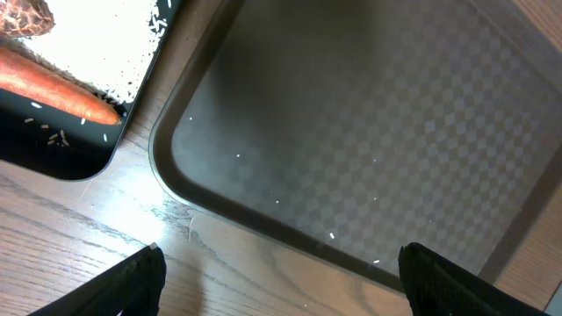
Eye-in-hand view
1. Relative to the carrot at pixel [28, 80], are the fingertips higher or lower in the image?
lower
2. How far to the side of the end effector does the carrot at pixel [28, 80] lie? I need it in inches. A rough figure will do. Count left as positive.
6
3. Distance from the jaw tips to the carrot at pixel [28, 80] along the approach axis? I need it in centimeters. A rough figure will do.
11
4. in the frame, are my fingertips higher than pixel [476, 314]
yes
